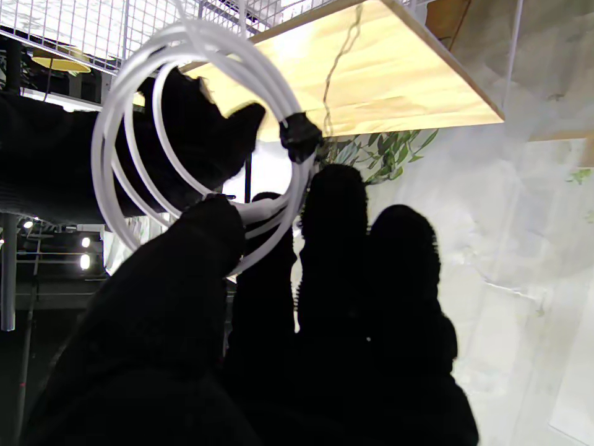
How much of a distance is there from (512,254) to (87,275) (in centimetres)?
728.5

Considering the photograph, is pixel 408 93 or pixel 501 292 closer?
pixel 408 93

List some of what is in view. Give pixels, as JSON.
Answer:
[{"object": "dark tie", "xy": [301, 136]}, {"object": "coil", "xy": [202, 124]}]

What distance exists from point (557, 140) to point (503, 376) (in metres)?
0.328

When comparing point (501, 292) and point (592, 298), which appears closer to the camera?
point (592, 298)

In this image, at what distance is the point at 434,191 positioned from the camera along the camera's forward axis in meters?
0.634

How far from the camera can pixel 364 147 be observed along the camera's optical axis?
0.813 m

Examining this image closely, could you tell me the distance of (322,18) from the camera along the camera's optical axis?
0.202 meters

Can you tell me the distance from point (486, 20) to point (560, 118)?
250 mm

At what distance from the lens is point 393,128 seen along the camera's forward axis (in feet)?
1.423

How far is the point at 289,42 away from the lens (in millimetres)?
233

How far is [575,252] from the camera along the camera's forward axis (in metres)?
0.456

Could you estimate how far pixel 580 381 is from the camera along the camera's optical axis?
1.377ft

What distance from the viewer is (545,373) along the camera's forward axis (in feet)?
1.461

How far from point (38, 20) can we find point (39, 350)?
5244 millimetres

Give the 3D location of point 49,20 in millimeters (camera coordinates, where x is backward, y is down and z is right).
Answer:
(-596, -382, -466)

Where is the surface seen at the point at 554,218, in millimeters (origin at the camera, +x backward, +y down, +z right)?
(-484, -5, 334)

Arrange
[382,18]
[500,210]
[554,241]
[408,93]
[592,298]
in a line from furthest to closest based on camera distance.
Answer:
[500,210]
[554,241]
[592,298]
[408,93]
[382,18]
